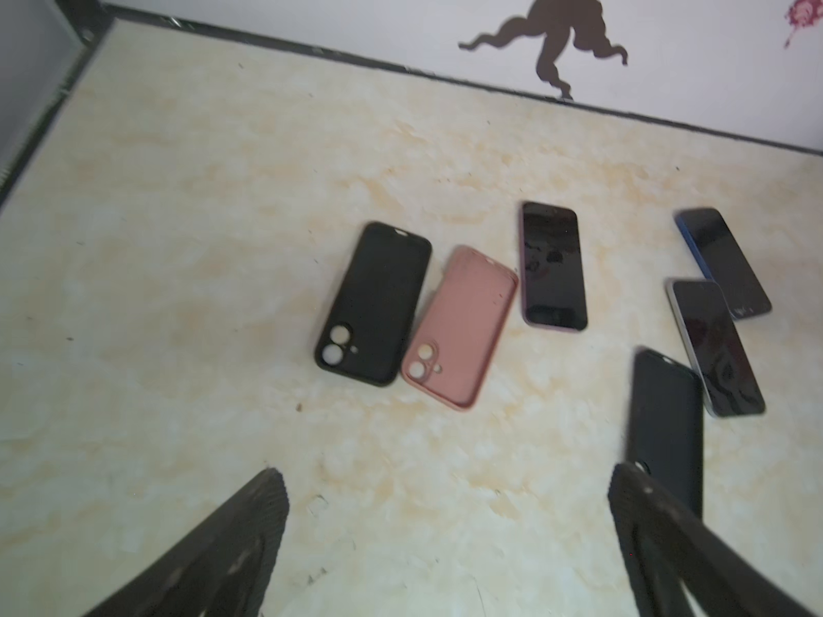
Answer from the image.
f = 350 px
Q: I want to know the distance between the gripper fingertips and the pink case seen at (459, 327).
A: ~24.5cm.
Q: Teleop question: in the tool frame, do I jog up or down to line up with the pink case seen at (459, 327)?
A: Down.
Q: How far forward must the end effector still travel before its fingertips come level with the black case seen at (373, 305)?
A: ~22.6cm.
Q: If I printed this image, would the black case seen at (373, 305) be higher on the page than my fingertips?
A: Yes.
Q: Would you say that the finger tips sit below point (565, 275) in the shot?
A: Yes.
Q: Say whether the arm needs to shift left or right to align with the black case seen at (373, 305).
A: Left.
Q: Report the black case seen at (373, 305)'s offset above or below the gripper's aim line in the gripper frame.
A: Down by 6.6cm.
